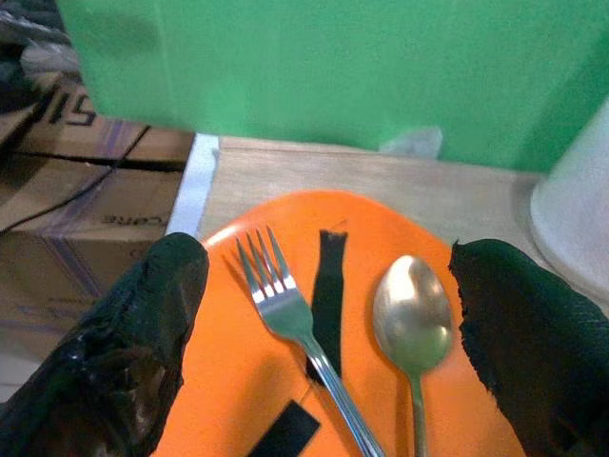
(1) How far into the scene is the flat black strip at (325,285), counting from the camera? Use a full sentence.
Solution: The range from the camera to the flat black strip at (325,285) is 22.0 cm.
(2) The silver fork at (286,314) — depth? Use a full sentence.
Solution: From the viewpoint of this photo, the silver fork at (286,314) is 20.3 cm away.
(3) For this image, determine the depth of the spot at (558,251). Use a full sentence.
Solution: In camera coordinates, the spot at (558,251) has a depth of 24.0 cm.
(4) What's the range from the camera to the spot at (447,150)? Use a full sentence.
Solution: The spot at (447,150) is at a depth of 28.9 cm.
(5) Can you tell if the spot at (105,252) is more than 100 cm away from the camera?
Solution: No.
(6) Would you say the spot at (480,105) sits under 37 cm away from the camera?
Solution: Yes.
